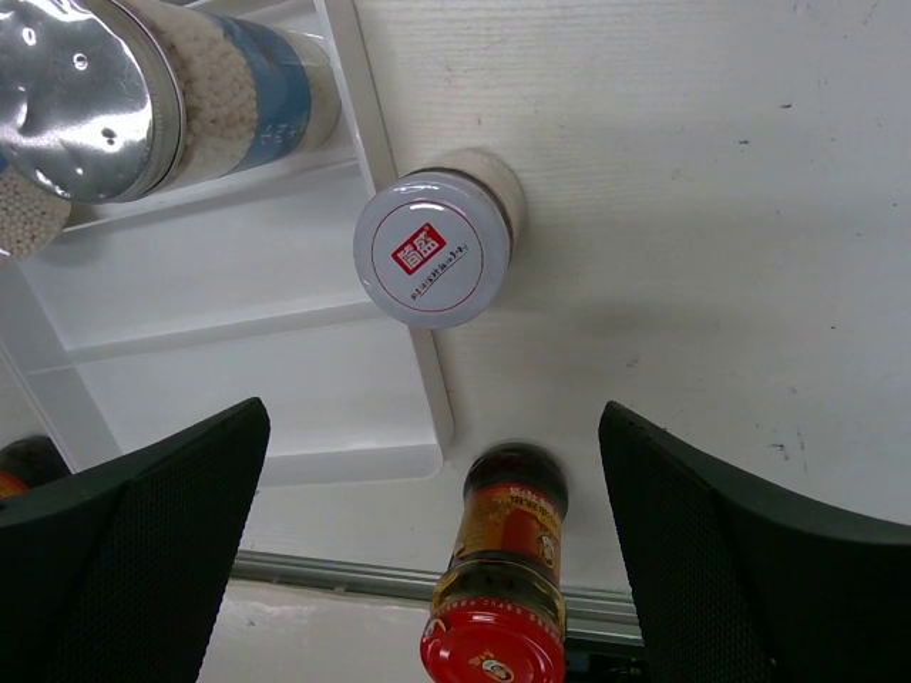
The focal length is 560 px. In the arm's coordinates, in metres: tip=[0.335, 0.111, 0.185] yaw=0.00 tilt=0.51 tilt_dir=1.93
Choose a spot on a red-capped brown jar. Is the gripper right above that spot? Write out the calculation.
Red-capped brown jar: pixel (498, 619)
Going straight down, the gripper lands at: (480, 311)
Gap right in the image ≈ 0.016 m
Gap up in the image ≈ -0.126 m
Image right, in the arm's axes = (cos(yaw), sin(yaw)) = (cos(0.00), sin(0.00)) = (1.000, 0.000)
Image up, in the arm's axes = (-sin(yaw), cos(yaw)) = (0.000, 1.000)
Move = gap right × image right + gap up × image up = 0.016 × (1.000, 0.000) + (-0.126) × (0.000, 1.000) = (0.016, -0.126) m
New position = tip + move = (0.335, 0.111) + (0.016, -0.126) = (0.351, -0.015) m
Length of the move = √(0.016² + (-0.126)²) = 0.127 m
Lined up (within 0.02 m)? 0.127 ≥ 0.02, so no
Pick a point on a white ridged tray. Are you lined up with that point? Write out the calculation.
White ridged tray: pixel (204, 298)
Going straight down, the gripper lands at: (480, 311)
Gap right in the image ≈ -0.189 m
Gap up in the image ≈ -0.035 m (as if seen from straight overhead; perspective puts the point's pixel above the landing spot)
Image right, in the arm's axes = (cos(yaw), sin(yaw)) = (cos(0.00), sin(0.00)) = (1.000, 0.000)
Image up, in the arm's axes = (-sin(yaw), cos(yaw)) = (0.000, 1.000)
Move = gap right × image right + gap up × image up = -0.189 × (1.000, 0.000) + (-0.035) × (0.000, 1.000) = (-0.189, -0.035) m
New position = tip + move = (0.335, 0.111) + (-0.189, -0.035) = (0.146, 0.076) m
Length of the move = √((-0.189)² + (-0.035)²) = 0.192 m
Lined up (within 0.02 m)? 0.192 ≥ 0.02, so no
